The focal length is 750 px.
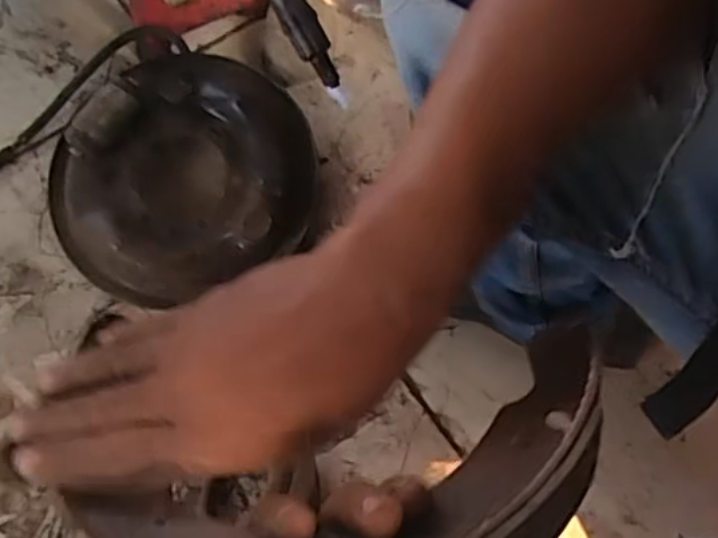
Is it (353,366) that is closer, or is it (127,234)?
(353,366)

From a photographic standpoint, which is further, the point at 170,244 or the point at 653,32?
the point at 170,244

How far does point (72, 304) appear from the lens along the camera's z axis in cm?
75.3

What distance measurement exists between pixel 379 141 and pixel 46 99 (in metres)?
0.38

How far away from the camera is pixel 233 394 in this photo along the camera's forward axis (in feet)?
0.92

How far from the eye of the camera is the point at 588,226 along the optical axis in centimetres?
38.0

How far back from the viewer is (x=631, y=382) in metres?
0.70

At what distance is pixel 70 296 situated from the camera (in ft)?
2.48

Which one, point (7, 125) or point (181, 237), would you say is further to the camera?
point (7, 125)

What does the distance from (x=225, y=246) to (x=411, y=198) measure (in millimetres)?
517

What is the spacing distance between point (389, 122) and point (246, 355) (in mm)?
587

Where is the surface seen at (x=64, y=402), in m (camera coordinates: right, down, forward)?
(-0.123, 0.055, 0.311)

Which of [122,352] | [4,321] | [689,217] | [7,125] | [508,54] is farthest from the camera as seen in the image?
[7,125]

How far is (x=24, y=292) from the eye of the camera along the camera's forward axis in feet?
2.48

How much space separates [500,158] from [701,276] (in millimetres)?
160

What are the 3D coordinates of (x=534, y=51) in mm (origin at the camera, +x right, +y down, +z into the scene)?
(63, -78, 272)

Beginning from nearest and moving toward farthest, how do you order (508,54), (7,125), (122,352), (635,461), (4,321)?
(508,54), (122,352), (635,461), (4,321), (7,125)

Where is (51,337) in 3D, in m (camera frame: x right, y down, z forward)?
(-0.305, 0.068, 0.740)

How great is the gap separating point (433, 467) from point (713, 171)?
0.41m

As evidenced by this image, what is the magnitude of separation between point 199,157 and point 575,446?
0.63 metres

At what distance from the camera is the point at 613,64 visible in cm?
28.5

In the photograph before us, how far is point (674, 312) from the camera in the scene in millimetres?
400

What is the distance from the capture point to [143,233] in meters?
0.75
